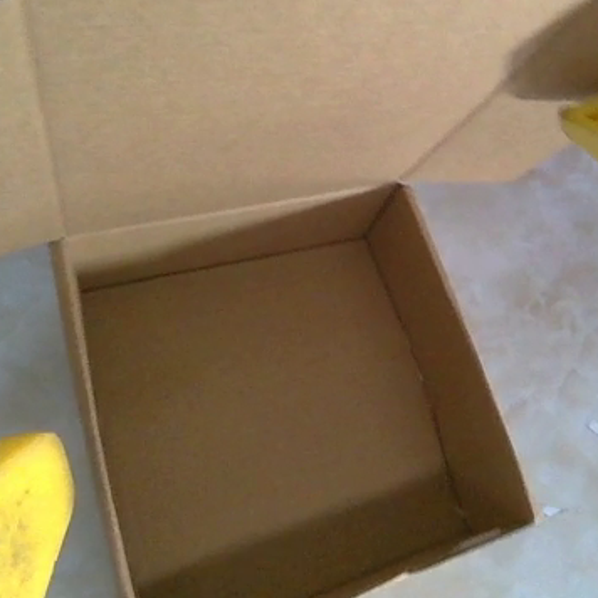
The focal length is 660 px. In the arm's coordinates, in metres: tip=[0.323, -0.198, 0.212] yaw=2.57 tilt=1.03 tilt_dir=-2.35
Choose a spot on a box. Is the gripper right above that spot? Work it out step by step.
Box: at (188, 47)
Spot straight below the gripper: (205, 567)
Error right in the picture ≈ -0.037 m
Error up in the picture ≈ 0.090 m
Picture right, in the arm's axes = (cos(yaw), sin(yaw)) = (cos(2.57), sin(2.57)) = (-0.841, 0.541)
Picture up, in the arm's axes = (-sin(yaw), cos(yaw)) = (-0.541, -0.841)
Move = error right × picture right + error up × picture up = -0.037 × (-0.841, 0.541) + 0.090 × (-0.541, -0.841) = (-0.018, -0.096) m
Goal = tip + move = (0.323, -0.198) + (-0.018, -0.096) = (0.305, -0.294) m
Distance to move = √((-0.018)² + (-0.096)²) = 0.098 m
Lined up (within 0.02 m)? 0.098 ≥ 0.02, so no
